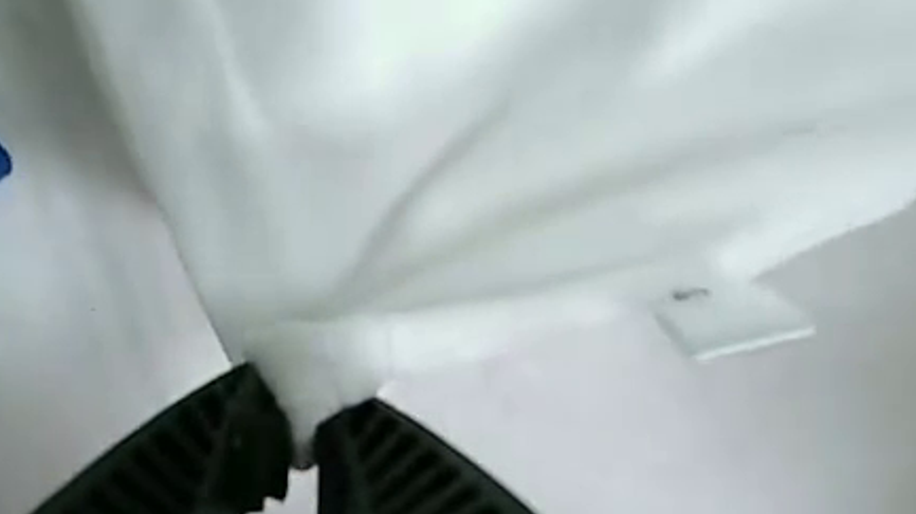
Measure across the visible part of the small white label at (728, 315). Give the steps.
Actual size ≈ 2.7 cm
Endpoints: (666, 330), (790, 302)
Apparent size = √((790 - 666)² + (330 - 302)²) = 127 px
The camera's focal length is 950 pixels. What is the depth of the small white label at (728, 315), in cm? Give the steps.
Depth = focal length × actual size / apparent size = 950 × 2.7 / 127 = 20.2 cm
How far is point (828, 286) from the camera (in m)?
0.202
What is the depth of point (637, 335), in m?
0.205
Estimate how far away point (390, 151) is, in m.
0.168
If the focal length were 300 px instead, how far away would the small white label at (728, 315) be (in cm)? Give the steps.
Depth = focal length × actual size / apparent size = 300 × 2.7 / 127 = 6.4 cm
